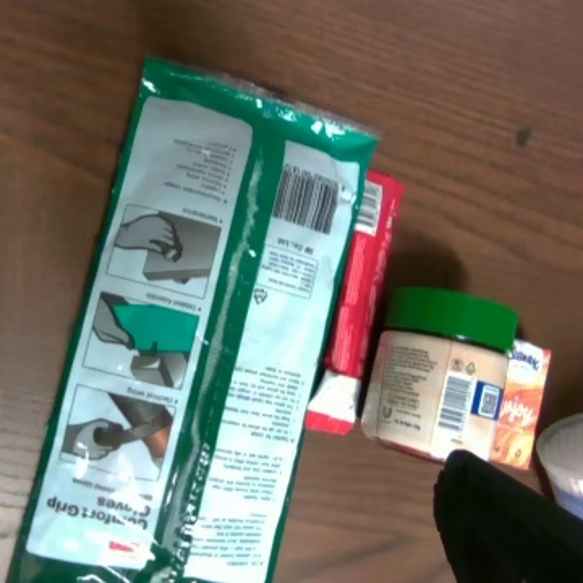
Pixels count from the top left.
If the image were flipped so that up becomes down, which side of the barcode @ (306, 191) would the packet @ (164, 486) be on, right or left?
left
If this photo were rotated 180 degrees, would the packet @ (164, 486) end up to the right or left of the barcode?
right
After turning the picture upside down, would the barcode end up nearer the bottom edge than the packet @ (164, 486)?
yes
